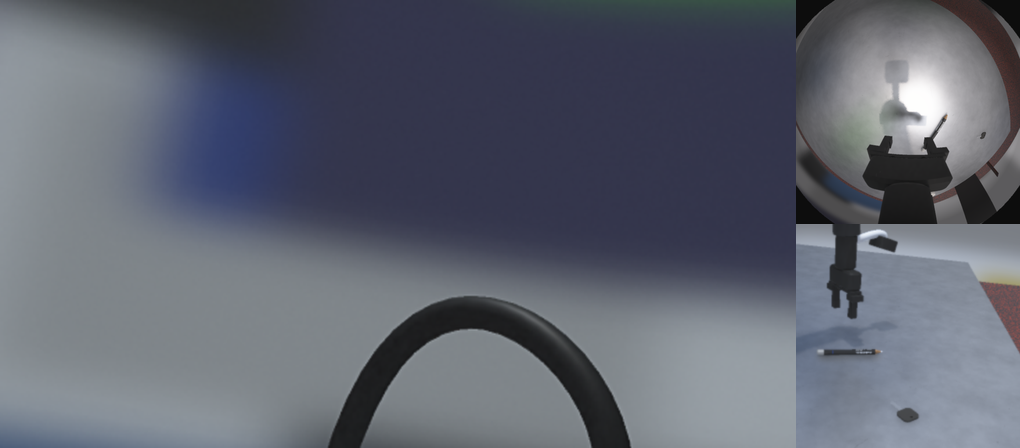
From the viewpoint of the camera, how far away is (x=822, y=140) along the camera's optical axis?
0.734 ft

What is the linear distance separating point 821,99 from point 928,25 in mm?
410

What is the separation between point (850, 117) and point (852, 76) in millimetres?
112

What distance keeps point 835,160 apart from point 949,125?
20.73 inches

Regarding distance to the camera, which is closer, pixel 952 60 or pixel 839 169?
pixel 952 60

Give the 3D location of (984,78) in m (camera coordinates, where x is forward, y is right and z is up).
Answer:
(0.159, 0.229, 0.100)

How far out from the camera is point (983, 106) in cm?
18.1

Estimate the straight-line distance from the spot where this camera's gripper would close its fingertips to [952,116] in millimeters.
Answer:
128

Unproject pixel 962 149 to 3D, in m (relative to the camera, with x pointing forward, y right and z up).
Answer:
(0.221, 0.185, -0.129)

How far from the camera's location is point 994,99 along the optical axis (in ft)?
0.57

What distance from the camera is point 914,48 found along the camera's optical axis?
0.15 m

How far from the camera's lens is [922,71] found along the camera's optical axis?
16.3 cm

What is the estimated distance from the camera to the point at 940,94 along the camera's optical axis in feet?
0.58

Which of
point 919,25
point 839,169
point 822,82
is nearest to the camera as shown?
point 919,25

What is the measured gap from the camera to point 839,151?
0.23 m

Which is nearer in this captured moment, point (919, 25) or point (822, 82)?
point (919, 25)

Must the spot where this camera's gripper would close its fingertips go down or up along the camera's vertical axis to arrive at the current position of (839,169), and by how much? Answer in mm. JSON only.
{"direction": "down", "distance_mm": 284}

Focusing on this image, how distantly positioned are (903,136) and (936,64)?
190 millimetres

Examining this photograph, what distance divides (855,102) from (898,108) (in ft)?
0.37

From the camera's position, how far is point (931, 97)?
0.18 meters

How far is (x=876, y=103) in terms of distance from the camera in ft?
0.60

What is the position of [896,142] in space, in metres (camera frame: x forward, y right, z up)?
(0.208, -0.031, -0.080)

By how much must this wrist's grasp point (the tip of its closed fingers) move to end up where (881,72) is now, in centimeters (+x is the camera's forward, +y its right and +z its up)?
(2.6, -5.9, 13.6)

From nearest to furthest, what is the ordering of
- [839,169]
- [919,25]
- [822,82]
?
[919,25] → [822,82] → [839,169]

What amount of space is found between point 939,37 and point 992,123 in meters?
0.34

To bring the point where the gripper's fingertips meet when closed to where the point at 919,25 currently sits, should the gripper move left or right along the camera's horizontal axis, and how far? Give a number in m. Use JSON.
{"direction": "right", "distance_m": 0.029}
